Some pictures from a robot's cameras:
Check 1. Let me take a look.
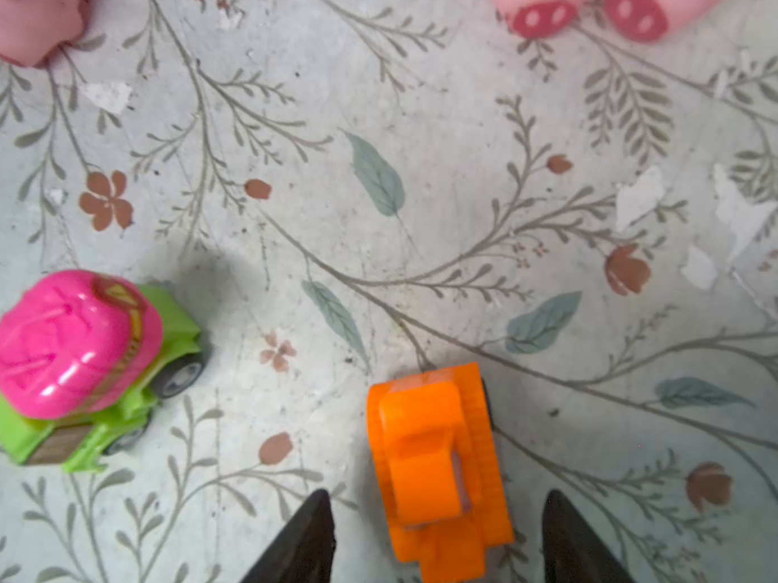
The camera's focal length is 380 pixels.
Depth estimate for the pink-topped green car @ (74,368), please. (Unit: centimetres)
The image puts the pink-topped green car @ (74,368) at a depth of 8.0 cm.
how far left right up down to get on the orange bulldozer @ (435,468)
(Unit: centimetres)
Depth aside, aligning with the orange bulldozer @ (435,468) needs a move of 0.0 cm to the right and 2.8 cm up.
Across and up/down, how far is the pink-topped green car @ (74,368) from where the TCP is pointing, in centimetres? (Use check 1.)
The end effector points straight at the pink-topped green car @ (74,368) after shifting 7.6 cm to the left and 3.8 cm up.
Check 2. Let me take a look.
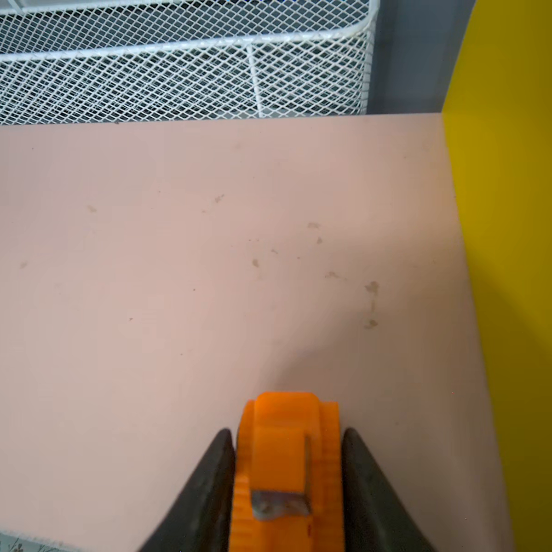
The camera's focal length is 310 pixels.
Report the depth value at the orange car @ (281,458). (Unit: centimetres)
The orange car @ (281,458) is at a depth of 6.9 cm.
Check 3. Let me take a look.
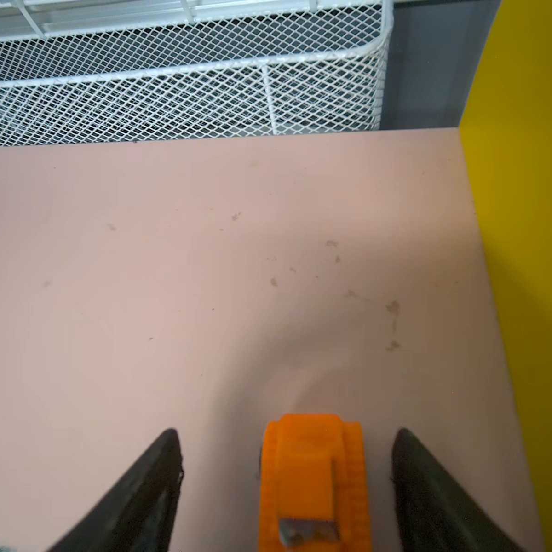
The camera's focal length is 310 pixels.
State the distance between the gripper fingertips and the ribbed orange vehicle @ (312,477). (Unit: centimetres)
The distance separating the ribbed orange vehicle @ (312,477) from the fingertips is 2.7 cm.
